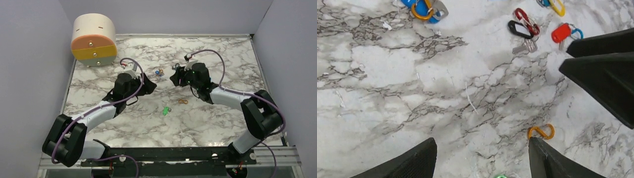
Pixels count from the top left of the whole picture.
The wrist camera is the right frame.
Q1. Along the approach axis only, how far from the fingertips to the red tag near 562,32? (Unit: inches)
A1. 10.8 in

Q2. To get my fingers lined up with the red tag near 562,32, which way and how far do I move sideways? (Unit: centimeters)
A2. Right by 12.6 cm

